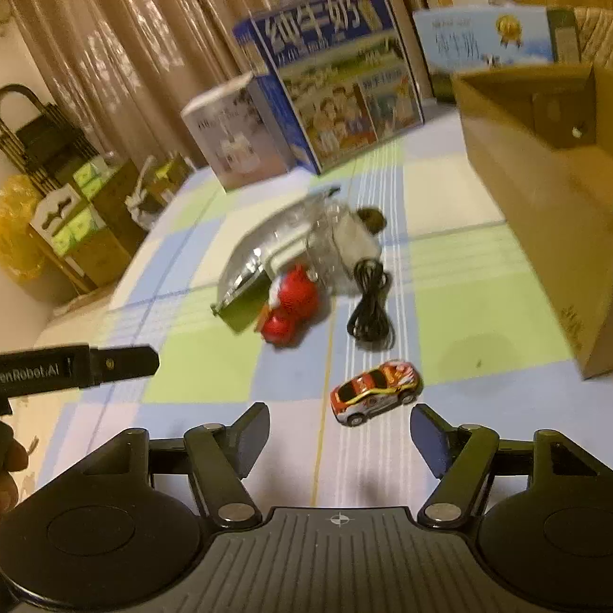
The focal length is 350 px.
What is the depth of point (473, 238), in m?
0.333
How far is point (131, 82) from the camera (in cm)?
120.2
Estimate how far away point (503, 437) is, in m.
0.207
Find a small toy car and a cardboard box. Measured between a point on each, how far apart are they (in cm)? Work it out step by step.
Small toy car: pixel (393, 384), depth ≈ 24.3 cm
Cardboard box: pixel (556, 139), depth ≈ 36.6 cm
Difference in the image plane ≈ 39.4 cm
Depth difference = 36.6 - 24.3 = 12.3 cm
Distance = √(difference in the image plane² + depth difference²) = √(39.4² + 12.3²) = 41.3 cm
